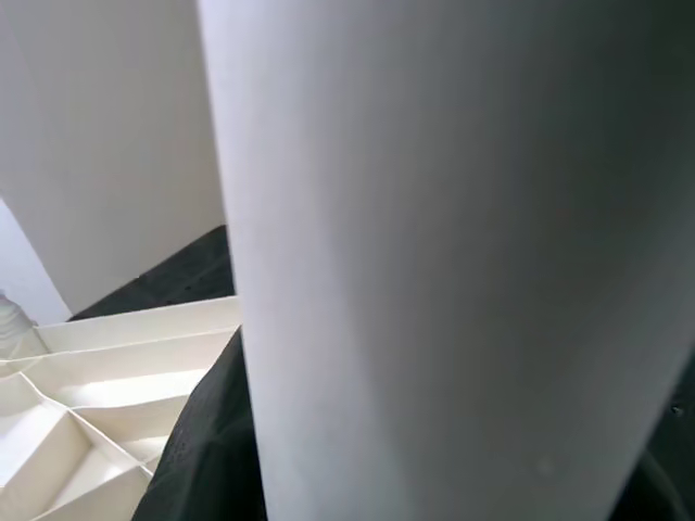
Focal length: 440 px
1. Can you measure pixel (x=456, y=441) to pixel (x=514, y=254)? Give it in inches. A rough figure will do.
Roughly 1 inch.
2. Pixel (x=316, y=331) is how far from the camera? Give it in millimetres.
Pixel (x=316, y=331) sits about 56 millimetres away.
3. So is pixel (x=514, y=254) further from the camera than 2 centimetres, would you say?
yes
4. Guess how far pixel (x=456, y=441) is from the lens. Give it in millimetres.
I'd say 58 millimetres.
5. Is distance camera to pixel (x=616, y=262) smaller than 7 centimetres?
yes
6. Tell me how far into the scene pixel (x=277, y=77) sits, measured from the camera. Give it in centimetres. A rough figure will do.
Somewhere near 5 centimetres.
